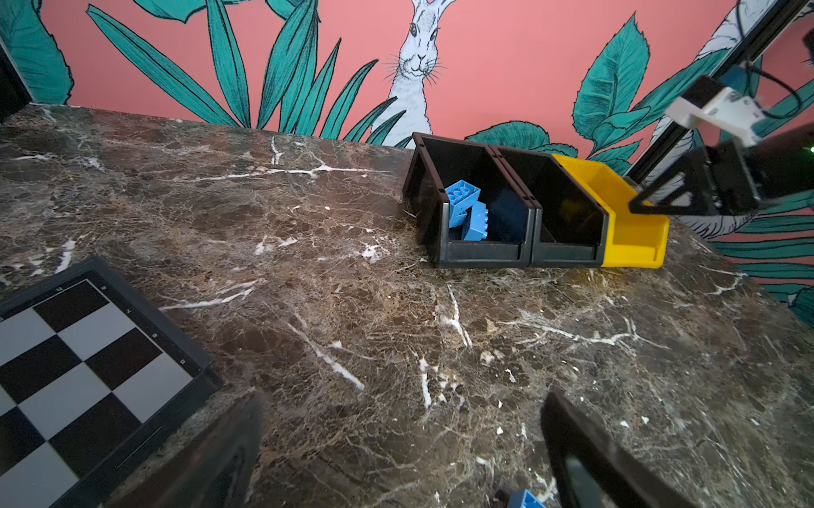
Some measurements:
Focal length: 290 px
Starting from the middle of the photo, should the arm slide right or left to avoid the checkerboard located at x=94, y=367?
Right.
If the right half of the photo were blacked out, could you still see the part of the checkerboard located at x=94, y=367?
Yes.
